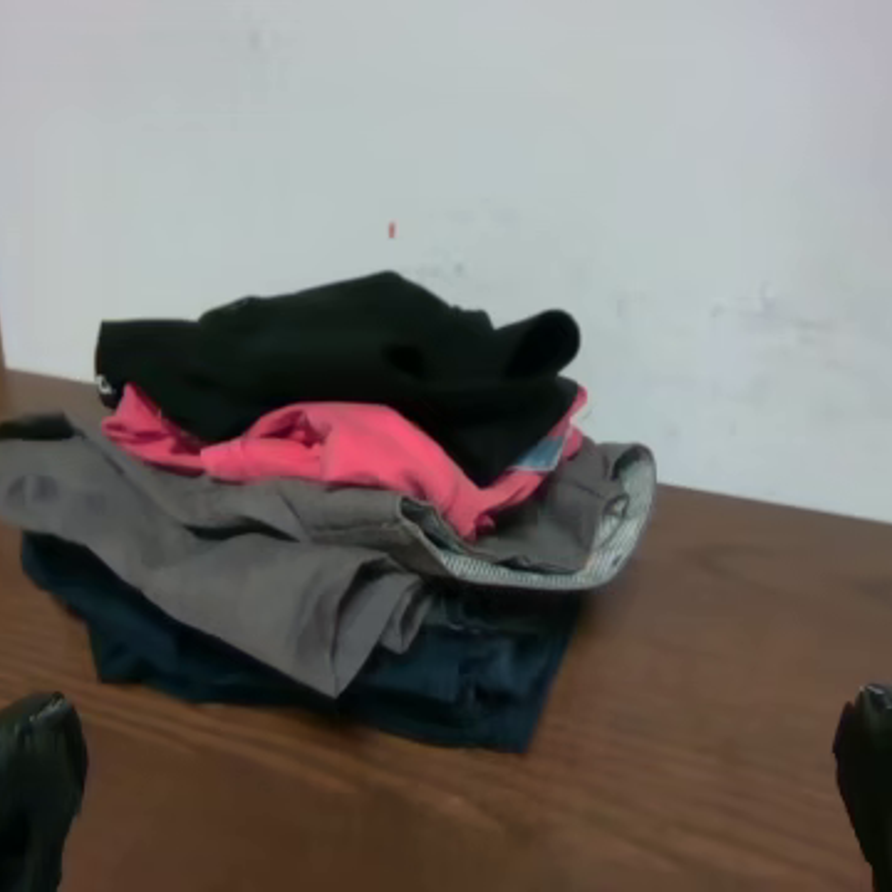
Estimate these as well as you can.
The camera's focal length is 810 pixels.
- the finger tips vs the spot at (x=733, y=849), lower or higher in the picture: higher
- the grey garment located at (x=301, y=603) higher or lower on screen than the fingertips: higher
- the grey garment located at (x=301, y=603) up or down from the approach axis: down
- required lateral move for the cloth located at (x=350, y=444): left
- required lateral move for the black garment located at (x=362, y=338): left
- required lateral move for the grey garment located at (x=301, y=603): left
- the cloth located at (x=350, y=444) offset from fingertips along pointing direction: 20.4 centimeters
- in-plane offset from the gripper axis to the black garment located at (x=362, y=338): 4.6 centimeters to the left, 4.4 centimeters down
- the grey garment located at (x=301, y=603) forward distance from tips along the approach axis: 16.7 centimeters
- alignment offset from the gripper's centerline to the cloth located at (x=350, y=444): 4.3 centimeters to the left, 6.2 centimeters down
